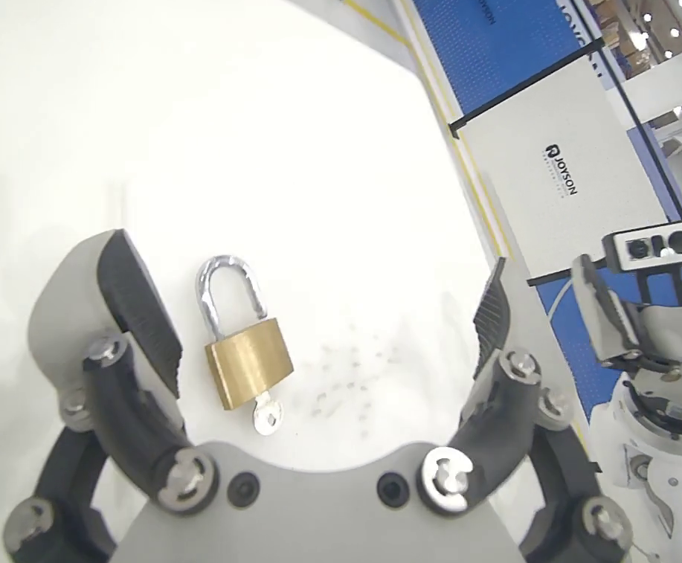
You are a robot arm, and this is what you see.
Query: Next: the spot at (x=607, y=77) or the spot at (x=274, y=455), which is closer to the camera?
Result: The spot at (x=274, y=455).
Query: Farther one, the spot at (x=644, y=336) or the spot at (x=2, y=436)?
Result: The spot at (x=644, y=336).
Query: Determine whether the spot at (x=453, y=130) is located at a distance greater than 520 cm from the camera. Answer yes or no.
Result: No.
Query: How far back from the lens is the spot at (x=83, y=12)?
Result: 16 cm.
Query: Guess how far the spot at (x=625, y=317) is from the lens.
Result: 21 cm.
